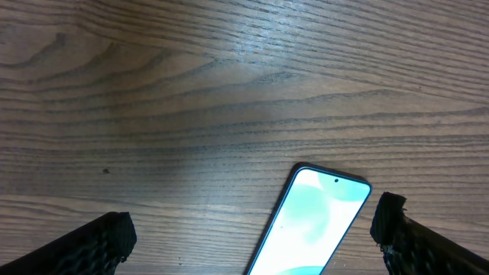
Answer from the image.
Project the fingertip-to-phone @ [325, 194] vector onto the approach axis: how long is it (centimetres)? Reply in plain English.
That'd be 9.9 centimetres.
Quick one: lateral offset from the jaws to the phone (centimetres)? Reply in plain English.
6.9 centimetres to the right, roughly.
